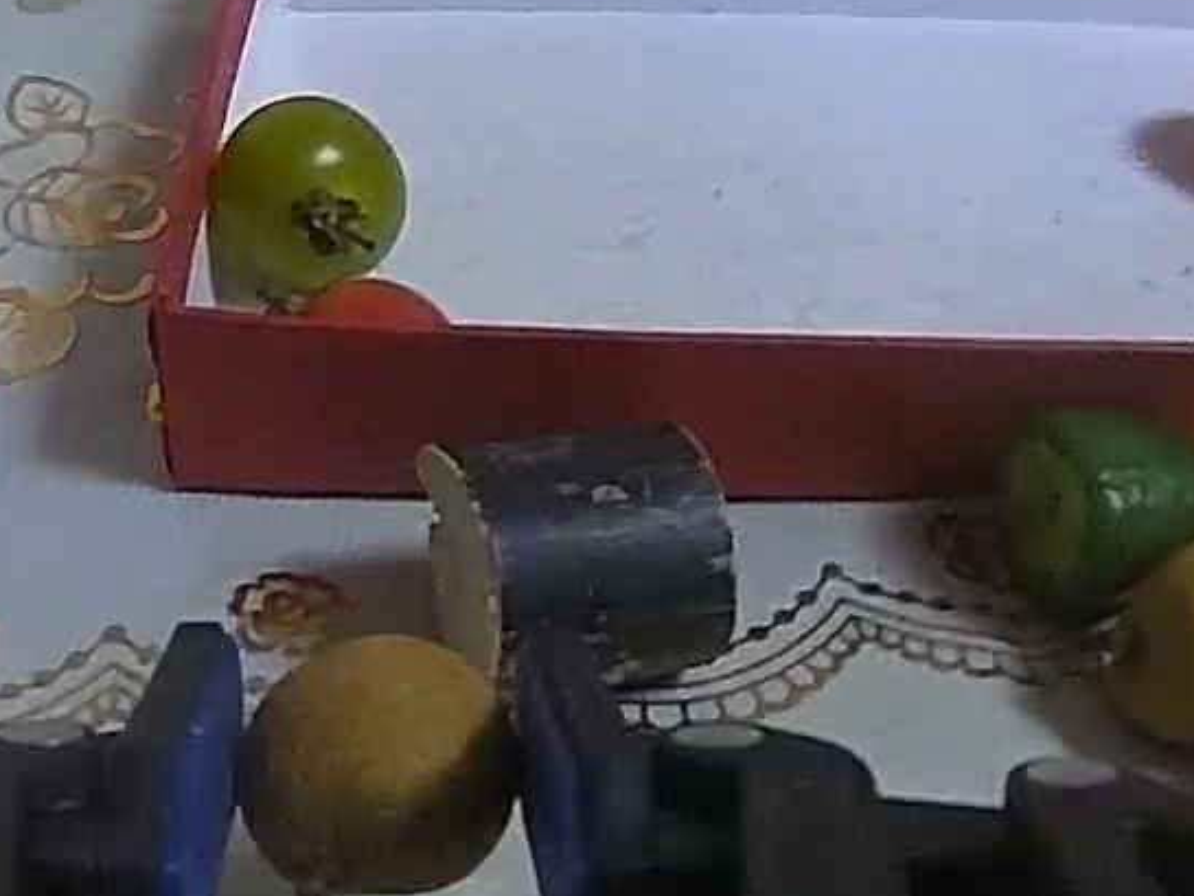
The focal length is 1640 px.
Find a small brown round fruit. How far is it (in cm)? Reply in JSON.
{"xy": [377, 780], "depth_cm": 12.7}
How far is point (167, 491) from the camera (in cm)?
25.1
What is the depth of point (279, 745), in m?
0.130
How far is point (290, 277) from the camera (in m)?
0.281
